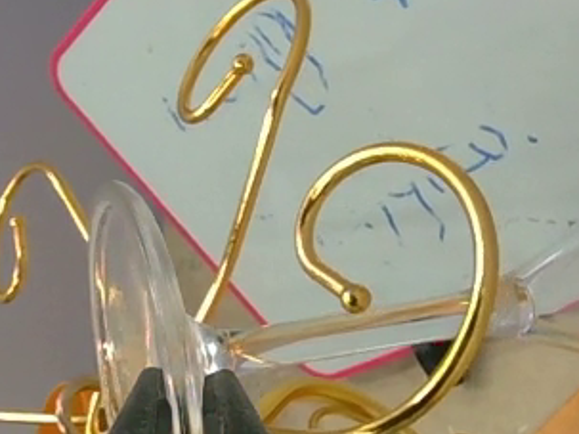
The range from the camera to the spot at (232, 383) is 0.130 m.
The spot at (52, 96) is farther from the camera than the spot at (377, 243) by 0.329 m.
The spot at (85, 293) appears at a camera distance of 0.864 m.
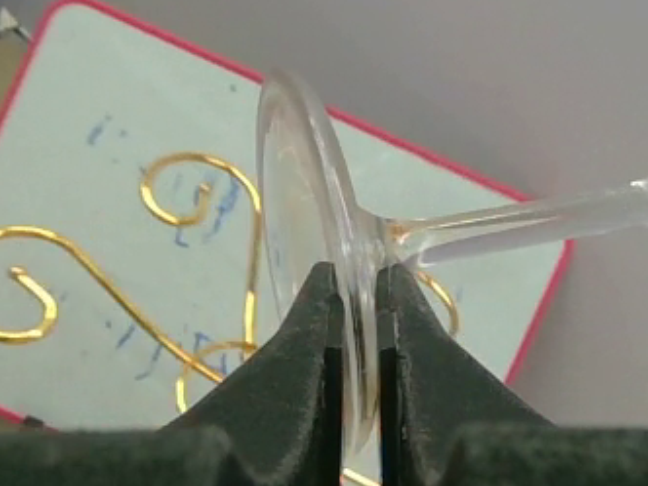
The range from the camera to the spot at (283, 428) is 0.079 m.
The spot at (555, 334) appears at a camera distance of 0.687 m.
